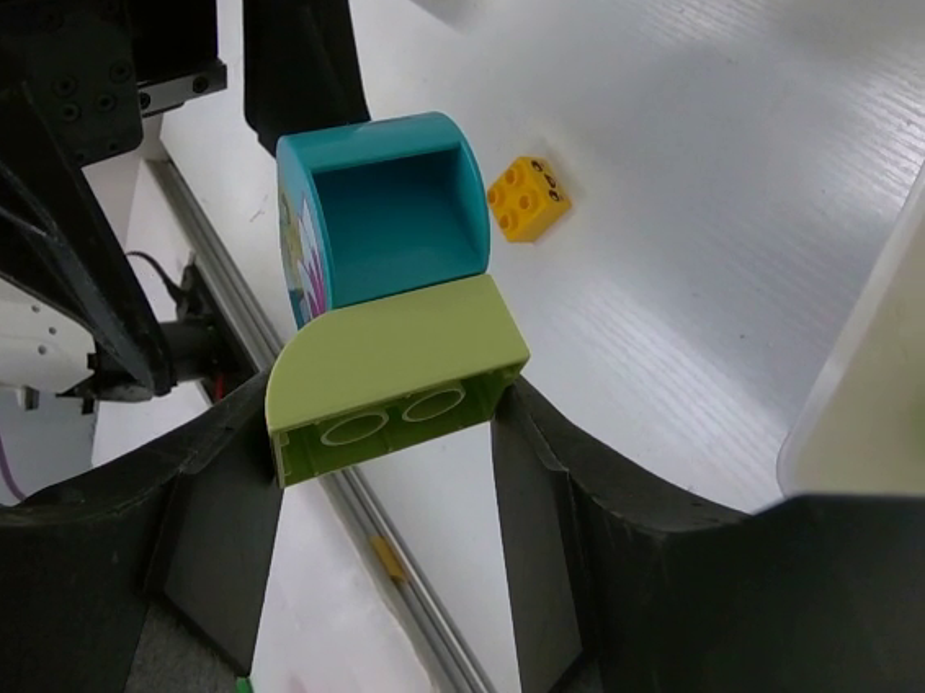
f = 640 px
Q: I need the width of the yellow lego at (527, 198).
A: 3.7 centimetres.
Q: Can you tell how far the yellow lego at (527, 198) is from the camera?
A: 31.6 centimetres.
